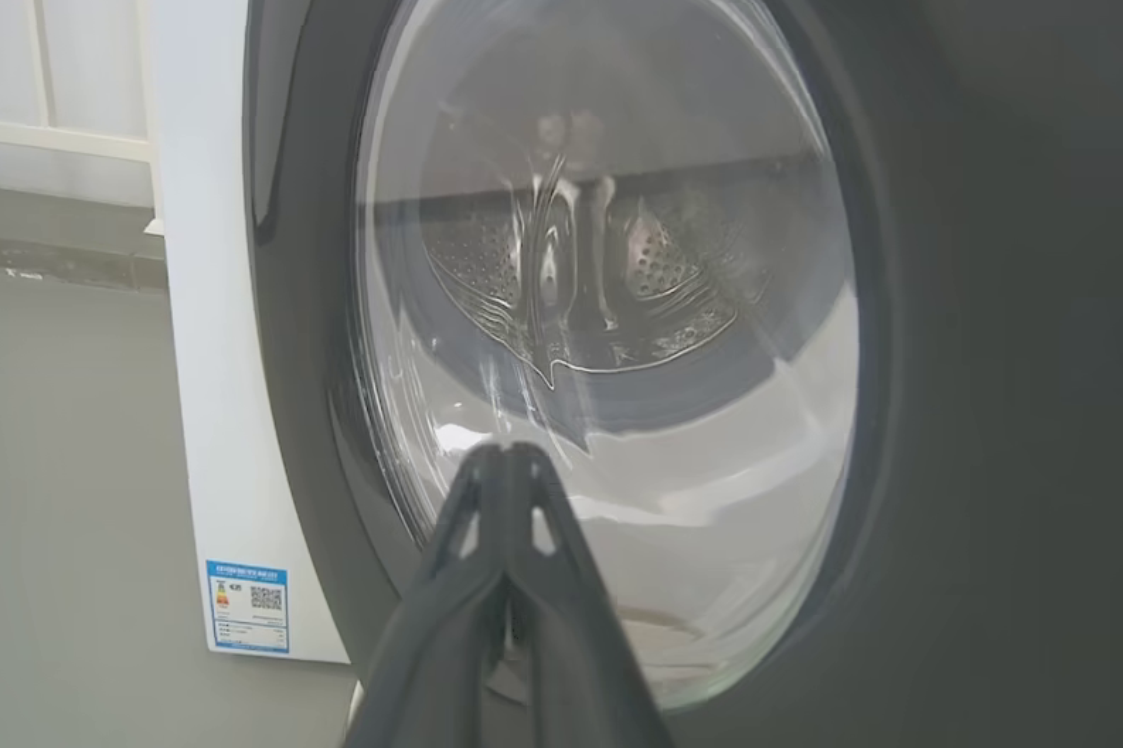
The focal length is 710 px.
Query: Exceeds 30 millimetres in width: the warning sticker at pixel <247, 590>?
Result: yes
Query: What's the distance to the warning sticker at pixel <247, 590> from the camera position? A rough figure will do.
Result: 58 centimetres
